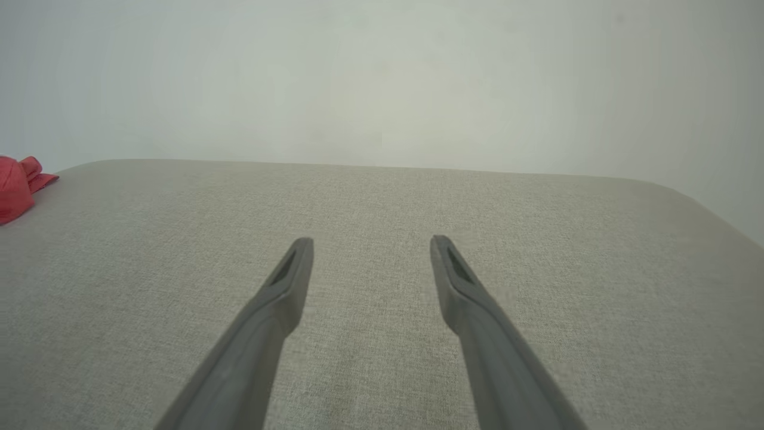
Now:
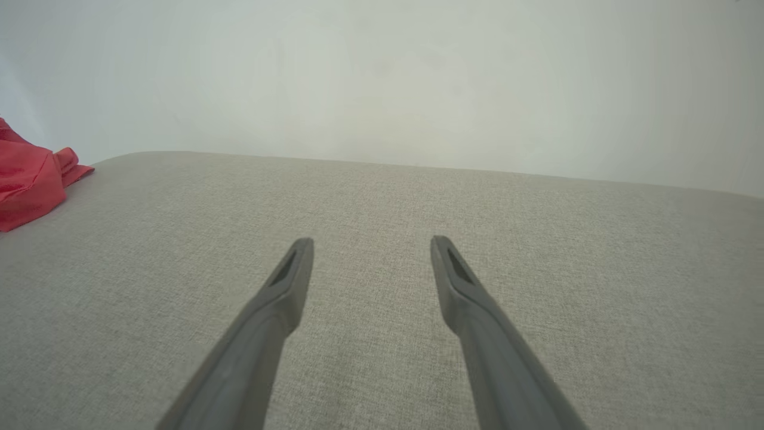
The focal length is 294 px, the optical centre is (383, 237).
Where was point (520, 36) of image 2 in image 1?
[452, 52]
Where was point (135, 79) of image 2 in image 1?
[93, 90]
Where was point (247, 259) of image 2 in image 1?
[215, 244]
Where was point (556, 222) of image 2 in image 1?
[474, 204]
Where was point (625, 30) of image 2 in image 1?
[537, 47]
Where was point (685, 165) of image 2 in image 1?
[595, 159]
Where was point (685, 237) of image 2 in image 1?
[573, 211]
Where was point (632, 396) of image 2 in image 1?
[509, 317]
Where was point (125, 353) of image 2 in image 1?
[112, 321]
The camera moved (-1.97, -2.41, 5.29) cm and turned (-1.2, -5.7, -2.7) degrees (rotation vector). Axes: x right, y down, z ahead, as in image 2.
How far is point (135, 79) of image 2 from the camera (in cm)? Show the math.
In image 1: (93, 90)
Lens distortion: too large to triangulate
Estimated depth ~ 62.7 cm
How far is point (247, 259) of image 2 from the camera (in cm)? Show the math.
In image 1: (215, 244)
Lens distortion: small
Without the rotation = (215, 244) rotated by (1.2, 5.7, 2.7) degrees = (252, 231)
Disparity in y = 231 - 259 = -28 px
Pixels from centre = 231 - 237 = -6 px
Depth = (focal length * move down - pixels from centre * move ahead) / disparity = (294 * (-2.41) - (-6) * 5.29) / (-28) = (-708.54 - (-31.74)) / (-28) = -676.8 / (-28) = 24.2 cm
